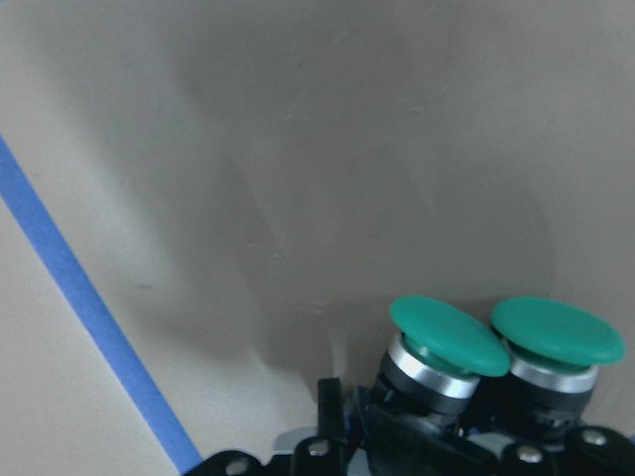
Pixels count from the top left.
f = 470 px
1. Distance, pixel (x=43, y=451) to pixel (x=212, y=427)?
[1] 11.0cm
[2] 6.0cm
2
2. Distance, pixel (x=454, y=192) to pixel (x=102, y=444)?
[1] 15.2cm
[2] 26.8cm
1
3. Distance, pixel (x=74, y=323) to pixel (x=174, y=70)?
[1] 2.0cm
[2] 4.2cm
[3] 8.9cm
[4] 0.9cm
3
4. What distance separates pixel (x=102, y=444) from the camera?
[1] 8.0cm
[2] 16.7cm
2
